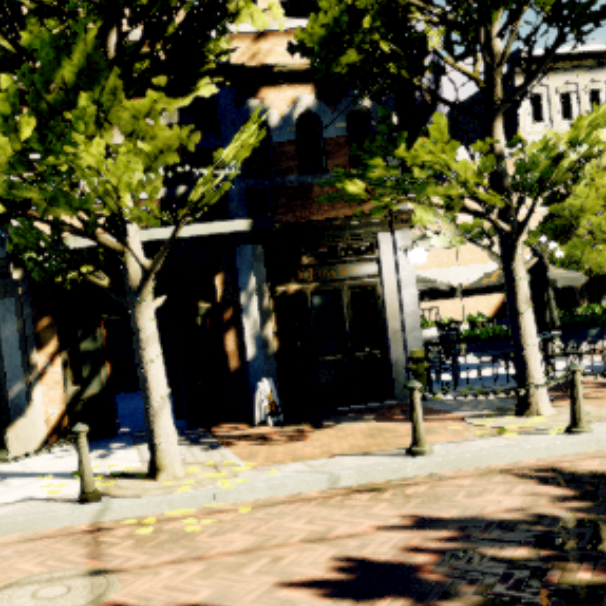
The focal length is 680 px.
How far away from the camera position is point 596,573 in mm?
4837

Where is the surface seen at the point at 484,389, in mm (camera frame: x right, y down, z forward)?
(3290, 1720, 13726)

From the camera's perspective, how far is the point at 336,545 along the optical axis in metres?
5.63

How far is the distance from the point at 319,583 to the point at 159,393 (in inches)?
145

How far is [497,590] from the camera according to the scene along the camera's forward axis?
4.62 metres

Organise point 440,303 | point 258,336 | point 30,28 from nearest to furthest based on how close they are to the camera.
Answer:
1. point 30,28
2. point 258,336
3. point 440,303

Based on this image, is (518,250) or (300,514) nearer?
(300,514)

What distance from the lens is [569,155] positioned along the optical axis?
923cm

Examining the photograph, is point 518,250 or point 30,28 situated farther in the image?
point 518,250

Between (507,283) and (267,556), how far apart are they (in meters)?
6.22

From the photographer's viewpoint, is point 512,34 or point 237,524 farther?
point 512,34

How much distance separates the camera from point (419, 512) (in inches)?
254

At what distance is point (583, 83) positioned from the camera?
127ft

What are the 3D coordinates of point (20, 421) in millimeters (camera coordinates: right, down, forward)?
(-4780, 2010, 10601)

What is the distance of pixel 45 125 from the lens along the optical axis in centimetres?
720

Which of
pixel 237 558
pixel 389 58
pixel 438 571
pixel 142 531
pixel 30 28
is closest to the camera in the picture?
pixel 438 571

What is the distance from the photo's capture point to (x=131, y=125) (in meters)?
7.12

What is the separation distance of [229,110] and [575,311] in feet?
63.6

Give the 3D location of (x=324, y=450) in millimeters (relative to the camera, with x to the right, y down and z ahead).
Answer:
(217, 1992, 9074)

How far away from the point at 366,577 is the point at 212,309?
7.94 m

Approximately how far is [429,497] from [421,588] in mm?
2295

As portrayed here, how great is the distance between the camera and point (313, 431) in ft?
35.0

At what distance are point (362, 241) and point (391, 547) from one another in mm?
8329
